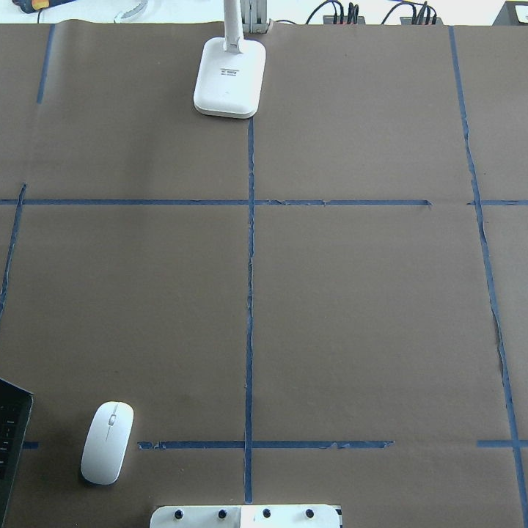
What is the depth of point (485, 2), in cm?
120.4
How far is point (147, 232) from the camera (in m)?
0.881
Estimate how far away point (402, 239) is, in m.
0.878
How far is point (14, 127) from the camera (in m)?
0.945
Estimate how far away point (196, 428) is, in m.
0.764
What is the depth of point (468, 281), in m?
0.853
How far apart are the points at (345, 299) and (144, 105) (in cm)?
52.6
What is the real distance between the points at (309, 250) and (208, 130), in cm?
29.7
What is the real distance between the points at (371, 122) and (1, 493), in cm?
85.7
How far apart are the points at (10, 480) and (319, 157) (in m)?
0.712
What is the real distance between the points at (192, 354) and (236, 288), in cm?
12.7
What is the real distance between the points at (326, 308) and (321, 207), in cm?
18.4
